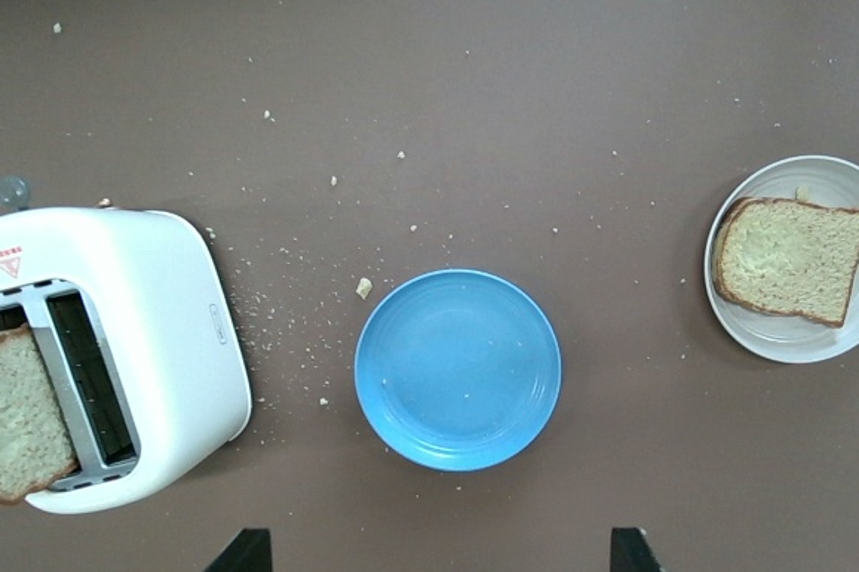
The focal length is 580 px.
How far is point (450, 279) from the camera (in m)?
0.546
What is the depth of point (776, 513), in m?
0.600
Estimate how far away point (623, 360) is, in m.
0.576
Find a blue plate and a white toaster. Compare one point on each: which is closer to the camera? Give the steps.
Blue plate: at (456, 350), depth ≈ 56.5 cm
White toaster: at (116, 291), depth ≈ 39.9 cm
Compare the depths: 39.9 < 56.5
Closer: white toaster
